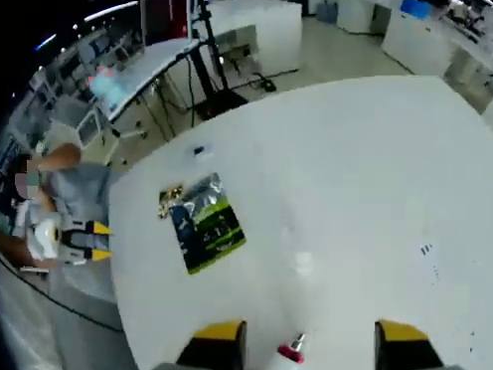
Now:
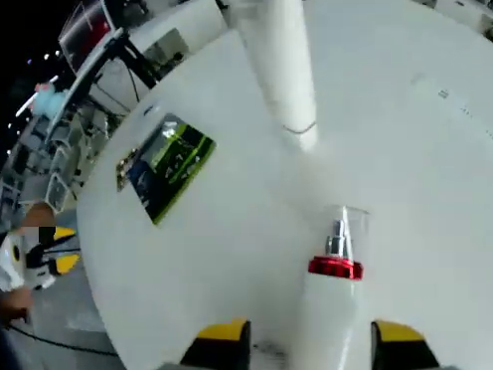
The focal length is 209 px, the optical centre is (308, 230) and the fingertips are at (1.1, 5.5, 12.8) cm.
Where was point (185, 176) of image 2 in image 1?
[218, 250]
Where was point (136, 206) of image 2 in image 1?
[174, 246]
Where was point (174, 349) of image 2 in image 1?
[171, 351]
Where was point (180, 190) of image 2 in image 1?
[212, 259]
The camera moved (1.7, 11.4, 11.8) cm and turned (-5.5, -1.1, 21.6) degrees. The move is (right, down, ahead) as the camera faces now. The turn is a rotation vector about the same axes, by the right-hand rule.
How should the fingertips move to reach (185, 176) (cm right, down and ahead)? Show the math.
Match in image 1: (218, 250)
Lens distortion: too large to triangulate
Depth ≈ 19.8 cm
Right of the camera ≈ -13.7 cm
Down from the camera ≈ -6.0 cm
Offset = (right, down, depth) − fingertips = (-13.7, -6.0, 19.8) − (1.1, 5.5, 12.8) = (-14.8, -11.5, 7.0) cm
Would closing now pinch that exact spot? no
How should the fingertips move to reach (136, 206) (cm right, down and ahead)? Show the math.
Match in image 1: (174, 246)
Lens distortion: too large to triangulate
Depth ≈ 20.6 cm
Right of the camera ≈ -22.9 cm
Down from the camera ≈ -3.1 cm
Offset = (right, down, depth) − fingertips = (-22.9, -3.1, 20.6) − (1.1, 5.5, 12.8) = (-24.0, -8.6, 7.8) cm
Would closing now pinch that exact spot? no
